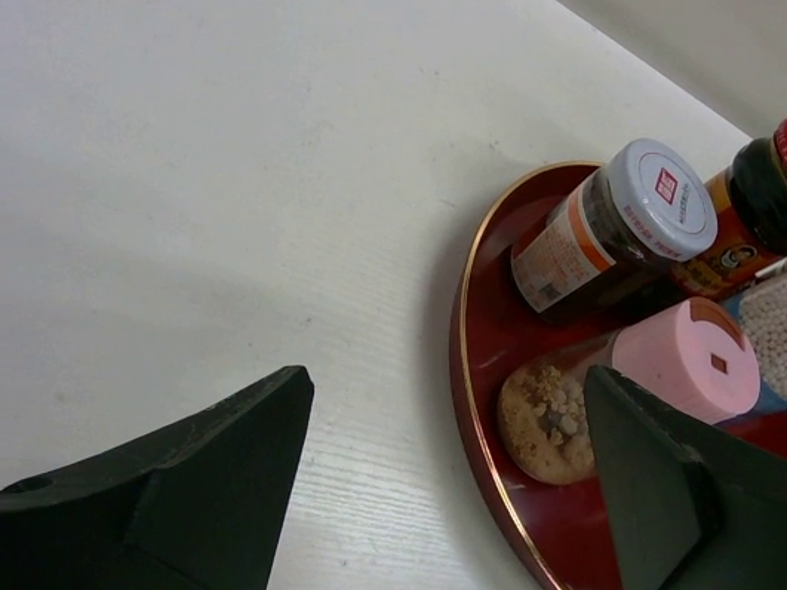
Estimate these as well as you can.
How far to go forward till I'm level with the pink-capped jar? [mm] Answer: Roughly 37 millimeters ahead of the tips.
How far apart are the jaw tips and the round red lacquer tray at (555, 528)? [mm] Answer: Estimated at 157 millimeters.
Which direction, left or right, aligns the end effector with the pink-capped jar? Answer: The pink-capped jar? right.
